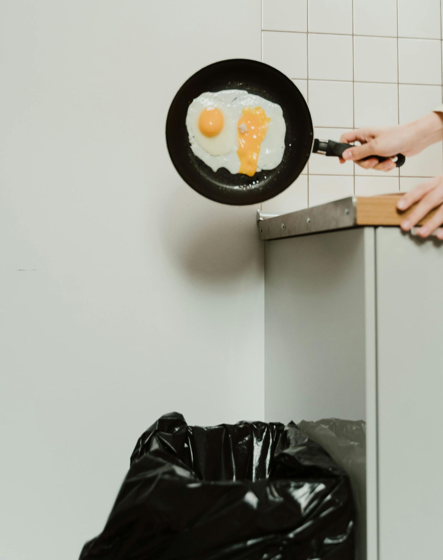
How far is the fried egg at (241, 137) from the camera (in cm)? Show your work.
Opposite edges: (187, 130), (285, 130)
Physical size ≈ 22.3 cm
Apparent size = 285 - 187 = 98 px
Focal length ≈ 470 px
Distance from the camera = focal length * physical size / apparent size = 470 * 22.3 / 98 = 106.9 cm
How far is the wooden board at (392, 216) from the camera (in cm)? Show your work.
Opposite edges: (356, 211), (434, 211)
Physical size ≈ 12.9 cm
Apparent size = 434 - 356 = 78 px
Distance from the camera = focal length * physical size / apparent size = 470 * 12.9 / 78 = 77.7 cm
